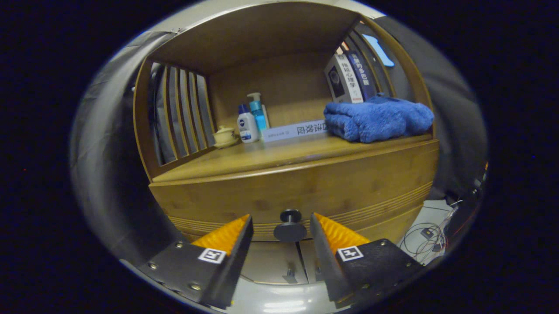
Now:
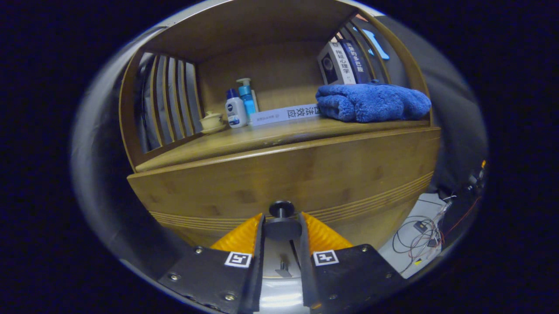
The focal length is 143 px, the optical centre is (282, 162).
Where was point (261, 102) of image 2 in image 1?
[272, 117]
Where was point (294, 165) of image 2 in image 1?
[303, 185]
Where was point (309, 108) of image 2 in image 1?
[317, 124]
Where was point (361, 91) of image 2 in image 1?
[365, 113]
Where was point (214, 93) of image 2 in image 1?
[226, 106]
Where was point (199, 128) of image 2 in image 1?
[212, 142]
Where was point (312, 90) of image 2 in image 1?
[320, 104]
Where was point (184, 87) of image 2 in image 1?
[196, 101]
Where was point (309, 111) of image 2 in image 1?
[317, 127]
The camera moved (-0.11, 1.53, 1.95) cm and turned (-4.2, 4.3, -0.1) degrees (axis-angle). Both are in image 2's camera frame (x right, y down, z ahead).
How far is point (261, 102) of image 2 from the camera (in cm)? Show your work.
In image 1: (272, 117)
Lens distortion: too large to triangulate
Estimated depth ≈ 47.0 cm
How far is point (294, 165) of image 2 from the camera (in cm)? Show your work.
In image 1: (303, 185)
Lens distortion: small
Corrected for the turn = (303, 185) rotated by (4.2, -4.3, 0.1) degrees = (292, 174)
Shift in y = 174 - 165 = 9 px, too small to triangulate
Estimated depth ≈ 14.8 cm
